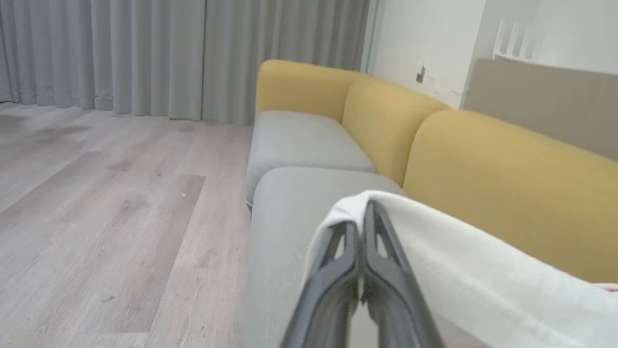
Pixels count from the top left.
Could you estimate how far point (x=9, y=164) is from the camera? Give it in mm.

About 2035 millimeters

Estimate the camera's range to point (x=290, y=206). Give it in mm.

About 1073 millimeters

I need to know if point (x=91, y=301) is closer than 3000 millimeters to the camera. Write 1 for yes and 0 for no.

1

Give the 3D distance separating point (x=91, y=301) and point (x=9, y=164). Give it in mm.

About 1352 millimeters

